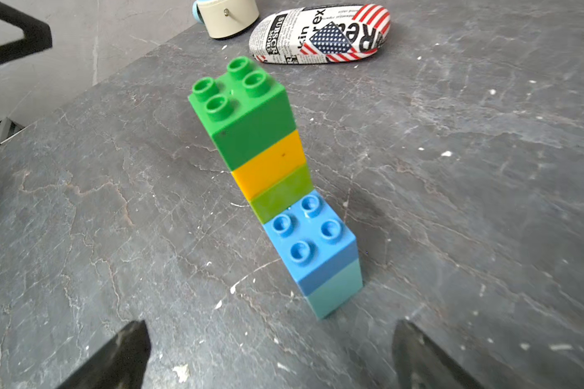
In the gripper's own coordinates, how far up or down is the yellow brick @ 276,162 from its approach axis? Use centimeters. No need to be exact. The up/down offset of the yellow brick @ 276,162 from the tool axis, in gripper coordinates, is 4 centimeters up.
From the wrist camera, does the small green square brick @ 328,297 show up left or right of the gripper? For the small green square brick @ 328,297, it's right.
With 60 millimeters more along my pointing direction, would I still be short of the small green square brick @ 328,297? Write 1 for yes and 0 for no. 0
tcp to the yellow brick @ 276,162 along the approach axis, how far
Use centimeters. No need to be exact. Something like 4 centimeters.
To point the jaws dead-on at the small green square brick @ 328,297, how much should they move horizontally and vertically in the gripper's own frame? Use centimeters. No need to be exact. The in-plane displacement from the gripper axis to the small green square brick @ 328,297 amounts to 3 centimeters right and 3 centimeters down.
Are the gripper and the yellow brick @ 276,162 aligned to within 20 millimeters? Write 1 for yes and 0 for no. 0
